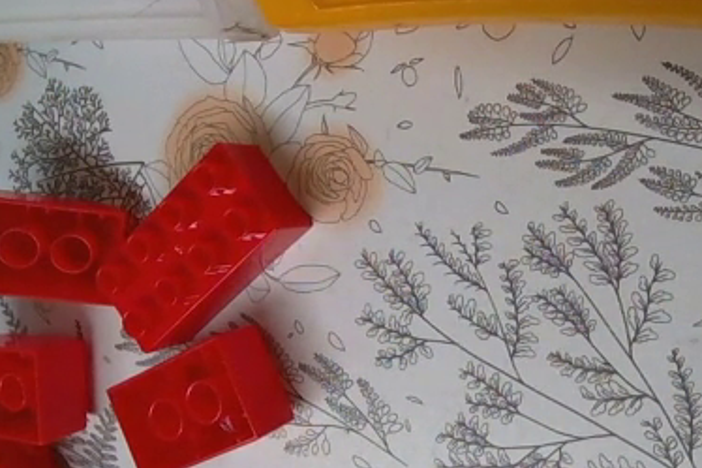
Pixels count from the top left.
When the long red lego located at (42, 249) is moved to the small red lego located at (213, 399), does it go right or left in the photo?
A. left B. right
B
As seen in the frame, should the long red lego located at (42, 249) be carried up or down to reach the small red lego located at (213, 399)?
A. up B. down
B
In this gripper camera view, is the small red lego located at (213, 399) narrow enough to fit between fingers that open to 1.7 inches?
A. Yes B. No
A
